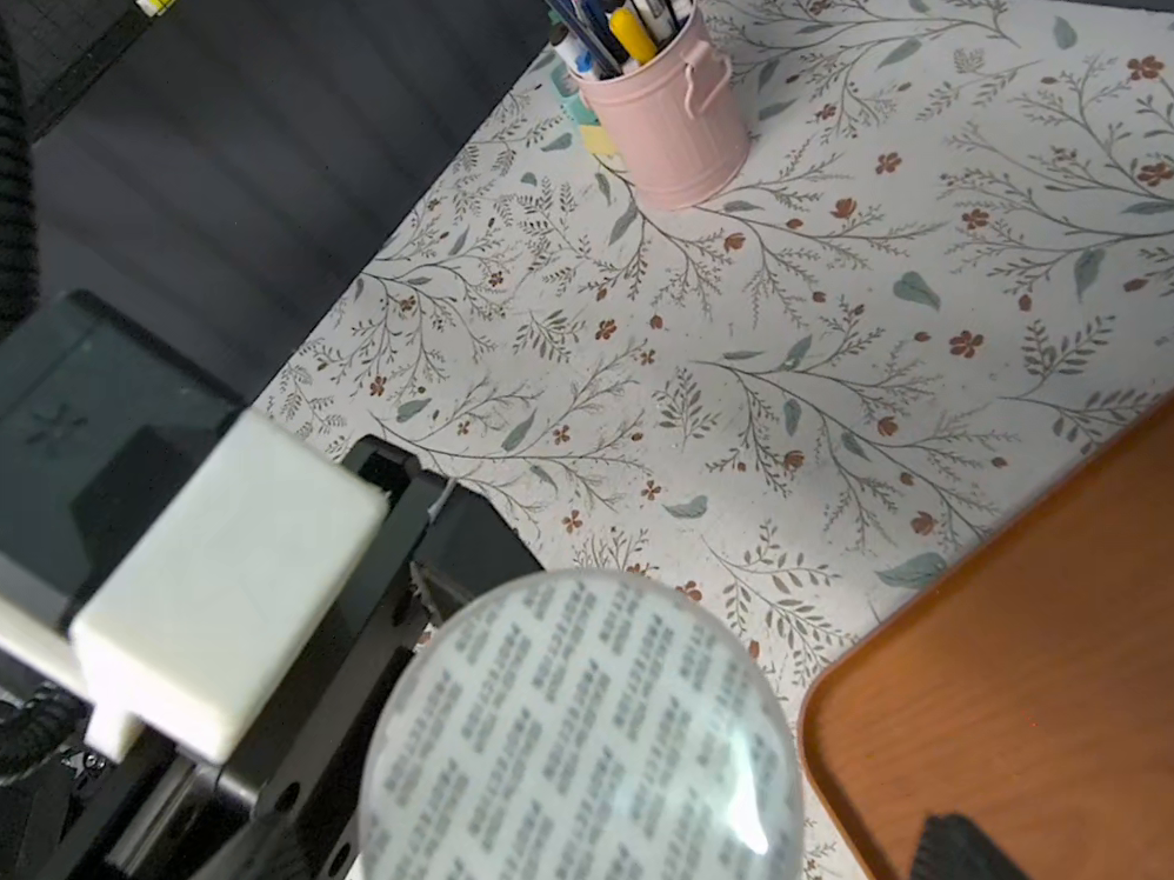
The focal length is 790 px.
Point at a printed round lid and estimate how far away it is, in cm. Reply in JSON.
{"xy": [580, 825], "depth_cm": 9.6}
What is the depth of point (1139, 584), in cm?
34.2
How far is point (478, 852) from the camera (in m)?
0.09
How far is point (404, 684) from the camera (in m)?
0.10
